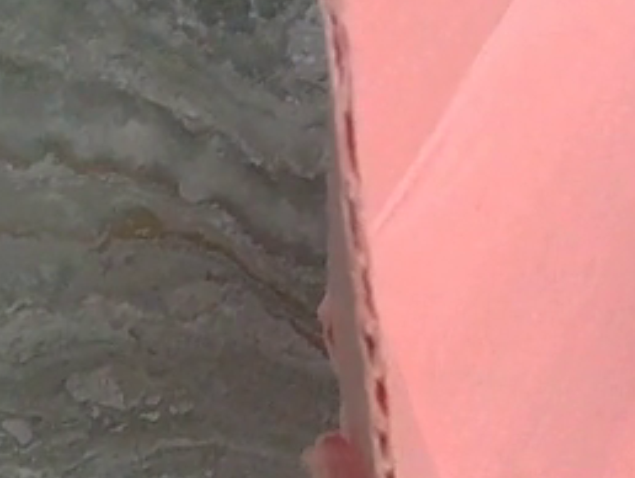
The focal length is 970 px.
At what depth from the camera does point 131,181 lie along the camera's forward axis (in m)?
0.200

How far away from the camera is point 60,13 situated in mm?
205

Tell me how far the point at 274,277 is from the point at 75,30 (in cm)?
6.7

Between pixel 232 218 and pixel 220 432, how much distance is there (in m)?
0.045

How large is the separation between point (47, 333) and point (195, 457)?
0.036 metres

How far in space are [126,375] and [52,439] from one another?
18 millimetres

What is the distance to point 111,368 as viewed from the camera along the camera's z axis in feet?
0.607

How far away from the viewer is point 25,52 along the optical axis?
0.652 ft

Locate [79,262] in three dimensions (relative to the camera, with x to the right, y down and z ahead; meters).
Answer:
(-0.046, 0.004, 0.189)

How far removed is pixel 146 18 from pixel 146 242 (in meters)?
0.052

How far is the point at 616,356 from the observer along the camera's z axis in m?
0.196

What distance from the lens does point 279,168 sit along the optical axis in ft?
0.706

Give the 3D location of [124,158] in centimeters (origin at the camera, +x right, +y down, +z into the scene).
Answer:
(-3.9, -1.6, 20.0)

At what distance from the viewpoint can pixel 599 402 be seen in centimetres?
19.4

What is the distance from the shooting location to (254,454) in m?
0.191

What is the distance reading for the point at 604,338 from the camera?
0.190m

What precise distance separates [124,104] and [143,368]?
5.6 centimetres

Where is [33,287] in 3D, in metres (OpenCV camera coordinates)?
(-0.053, 0.009, 0.184)
